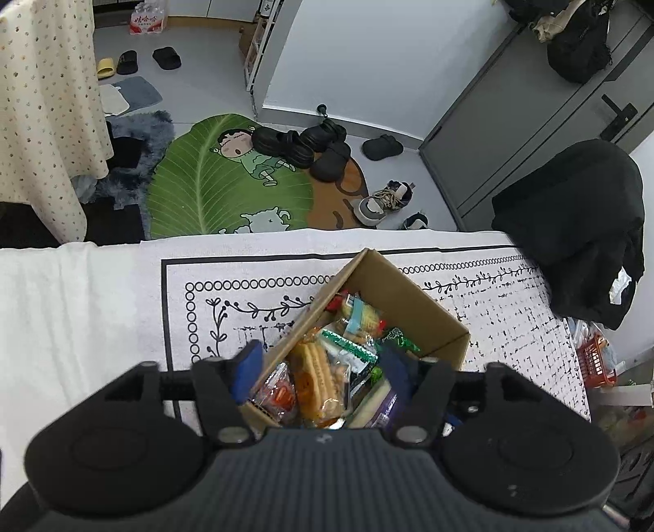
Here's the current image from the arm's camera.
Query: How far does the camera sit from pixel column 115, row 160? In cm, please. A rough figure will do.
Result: roughly 79 cm
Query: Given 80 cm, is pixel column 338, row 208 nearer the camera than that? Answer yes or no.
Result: no
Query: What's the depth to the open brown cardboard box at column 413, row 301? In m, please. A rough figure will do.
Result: roughly 0.33 m
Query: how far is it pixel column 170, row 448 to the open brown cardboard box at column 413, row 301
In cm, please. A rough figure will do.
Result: roughly 31 cm
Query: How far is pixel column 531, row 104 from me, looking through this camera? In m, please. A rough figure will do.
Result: roughly 0.91 m
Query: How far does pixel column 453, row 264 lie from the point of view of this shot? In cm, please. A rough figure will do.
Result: roughly 49 cm
